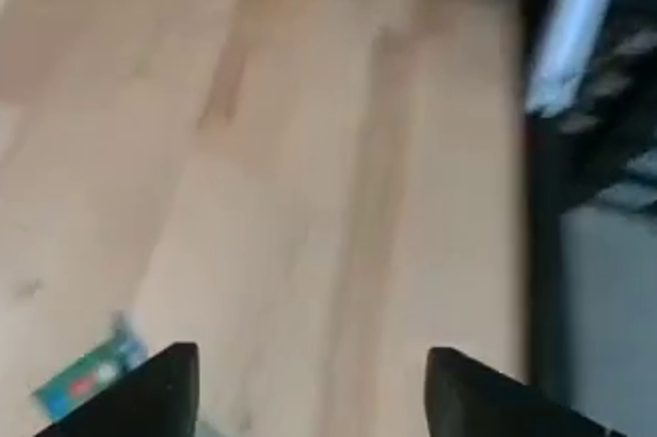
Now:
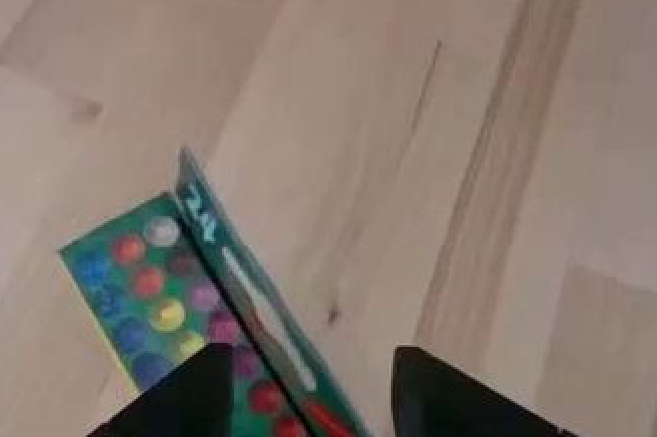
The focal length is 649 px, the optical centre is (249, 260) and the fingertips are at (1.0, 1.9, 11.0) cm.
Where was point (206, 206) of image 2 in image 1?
[134, 346]
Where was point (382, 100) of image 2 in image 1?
[263, 258]
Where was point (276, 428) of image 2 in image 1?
out of view
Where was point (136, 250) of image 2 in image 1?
[87, 386]
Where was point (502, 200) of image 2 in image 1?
[366, 327]
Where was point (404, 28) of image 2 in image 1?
[273, 200]
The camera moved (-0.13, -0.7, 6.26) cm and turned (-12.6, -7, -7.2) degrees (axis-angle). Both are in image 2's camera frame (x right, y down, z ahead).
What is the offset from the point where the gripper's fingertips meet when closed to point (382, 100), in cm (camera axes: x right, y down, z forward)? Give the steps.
In image 1: (263, 258)
Lens distortion: small
Without the rotation = (263, 258) rotated by (12.6, 7, 7.2) degrees = (354, 119)
Parallax in x = 354 - 382 = -28 px
Pixels from centre = 354 - 249 = 105 px
Depth = (focal length * move right - pixels from centre * move ahead) / parallax = (649 * (-0.13) - 105 * 6.26) / (-28) = (-84.37 - 657.3) / (-28) = -741.67 / (-28) = 26.5 cm
Right of the camera = (x - centre x) * depth / focal length = (382 - 249) * 26.5 / 649 = 5.4 cm
Down from the camera = (y - centre y) * depth / focal length = (100 - 260) * 26.5 / 649 = -6.5 cm
Offset = (right, down, depth) - fingertips = (5.4, -6.5, 26.5) - (1.0, 1.9, 11.0) = (4.4, -8.4, 15.5) cm
Would the fingertips close on that exact spot? no
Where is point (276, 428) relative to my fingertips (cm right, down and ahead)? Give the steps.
In image 1: out of view, so can't triangulate
Estimated depth ≈ 12.3 cm
Right of the camera = (x - centre x) * depth / focal length = (276 - 249) * 12.3 / 649 = 0.5 cm
Down from the camera = (y - centre y) * depth / focal length = (428 - 260) * 12.3 / 649 = 3.2 cm
Offset = (right, down, depth) - fingertips = (0.5, 3.2, 12.3) - (1.0, 1.9, 11.0) = (-0.5, 1.3, 1.3) cm
Would the fingertips close on that exact spot? maybe
